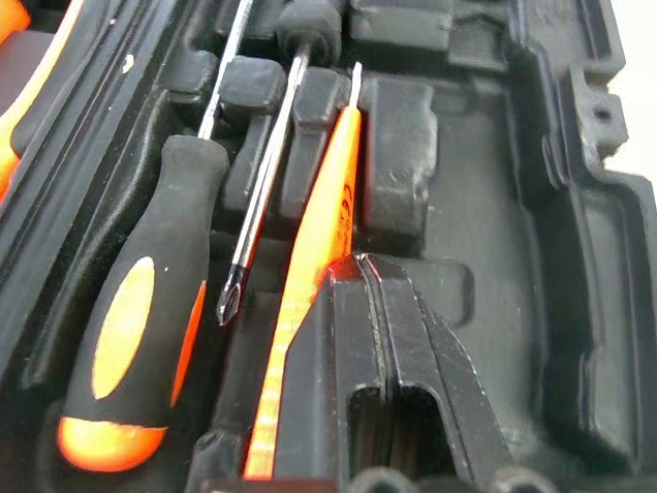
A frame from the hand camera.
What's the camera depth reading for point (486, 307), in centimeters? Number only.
11.5

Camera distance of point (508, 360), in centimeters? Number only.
10.9

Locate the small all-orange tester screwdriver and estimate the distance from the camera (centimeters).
(308, 279), 11.0 centimetres

